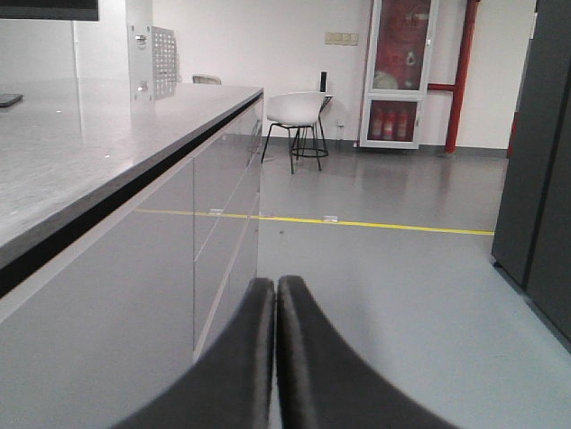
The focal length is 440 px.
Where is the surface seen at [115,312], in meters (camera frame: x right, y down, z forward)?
(-0.184, 0.105, 0.485)

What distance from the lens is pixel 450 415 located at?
4.713 ft

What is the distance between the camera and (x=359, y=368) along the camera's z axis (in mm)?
74

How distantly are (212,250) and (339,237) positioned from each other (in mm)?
1855

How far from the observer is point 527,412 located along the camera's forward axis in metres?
1.454

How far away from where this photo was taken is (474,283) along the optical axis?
7.605 feet

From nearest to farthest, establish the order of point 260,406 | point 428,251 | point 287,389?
1. point 260,406
2. point 287,389
3. point 428,251

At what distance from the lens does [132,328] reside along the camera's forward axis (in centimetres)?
54.1

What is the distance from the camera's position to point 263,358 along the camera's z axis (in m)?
0.084

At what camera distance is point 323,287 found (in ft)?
7.081

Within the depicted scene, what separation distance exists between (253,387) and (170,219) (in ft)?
2.003

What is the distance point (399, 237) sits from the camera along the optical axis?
287.3cm

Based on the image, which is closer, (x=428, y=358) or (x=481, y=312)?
(x=428, y=358)

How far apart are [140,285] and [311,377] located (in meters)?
0.515

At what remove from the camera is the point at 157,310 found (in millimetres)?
633

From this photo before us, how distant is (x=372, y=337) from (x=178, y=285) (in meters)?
1.232

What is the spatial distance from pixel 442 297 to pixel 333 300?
53.1 centimetres

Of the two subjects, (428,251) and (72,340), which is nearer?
(72,340)

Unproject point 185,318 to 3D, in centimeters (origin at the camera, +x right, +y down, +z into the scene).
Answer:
(-17.8, 18.4, 80.1)

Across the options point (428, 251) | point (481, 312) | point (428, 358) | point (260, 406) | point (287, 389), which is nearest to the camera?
point (260, 406)

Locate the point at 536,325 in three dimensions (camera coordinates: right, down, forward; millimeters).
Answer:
(1064, 470, 1962)

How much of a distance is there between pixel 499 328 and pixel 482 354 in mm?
247

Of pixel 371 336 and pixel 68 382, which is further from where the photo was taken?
pixel 371 336
